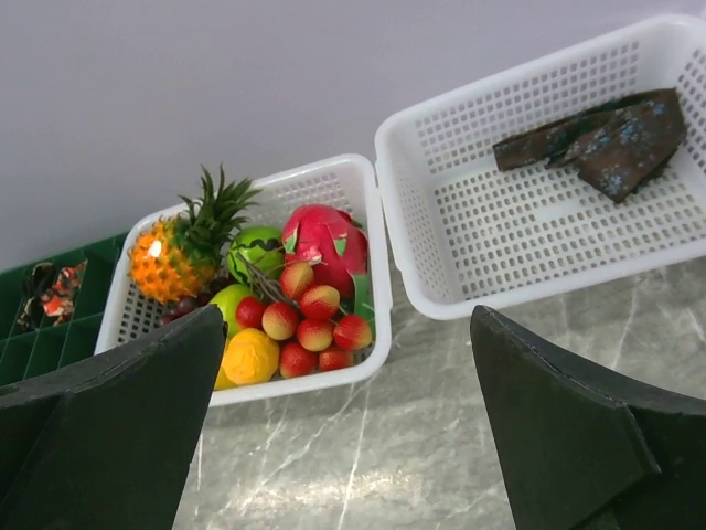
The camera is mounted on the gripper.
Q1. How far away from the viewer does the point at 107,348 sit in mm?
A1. 495 mm

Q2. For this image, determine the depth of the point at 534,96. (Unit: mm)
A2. 491 mm

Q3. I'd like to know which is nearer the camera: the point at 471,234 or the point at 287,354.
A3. the point at 287,354

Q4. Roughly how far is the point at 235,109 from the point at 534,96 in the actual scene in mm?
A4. 338 mm

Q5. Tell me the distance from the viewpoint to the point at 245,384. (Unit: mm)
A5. 433 mm

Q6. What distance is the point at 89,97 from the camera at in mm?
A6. 444 mm

